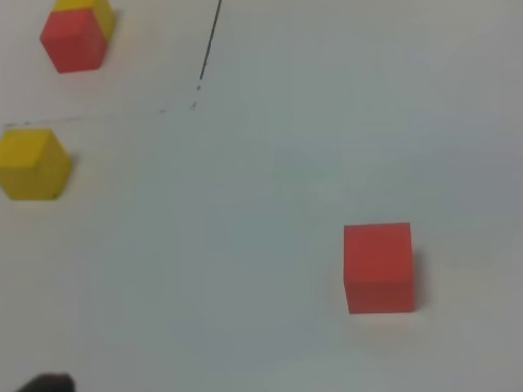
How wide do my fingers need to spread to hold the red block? ~1.6 in.
